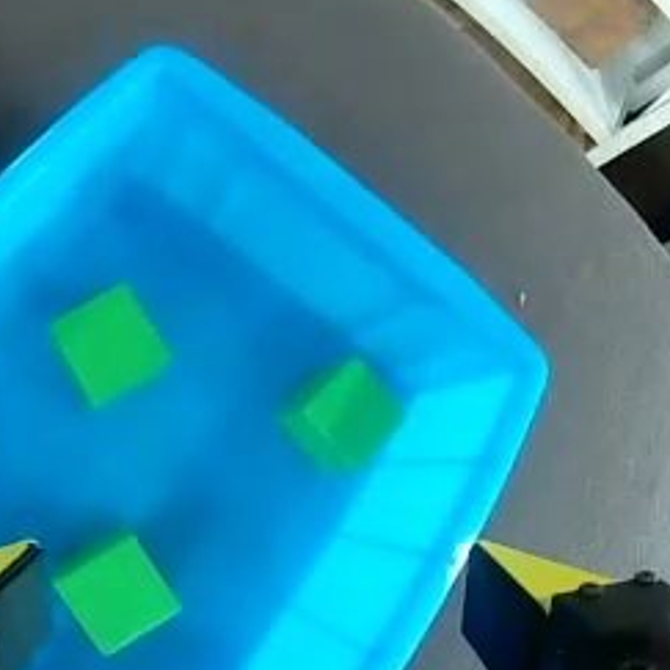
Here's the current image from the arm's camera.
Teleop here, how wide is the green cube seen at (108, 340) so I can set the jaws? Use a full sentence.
Edge to edge, the green cube seen at (108, 340) spans 1 in.
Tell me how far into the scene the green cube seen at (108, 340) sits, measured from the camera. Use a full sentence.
The picture puts the green cube seen at (108, 340) at a depth of 7 in.
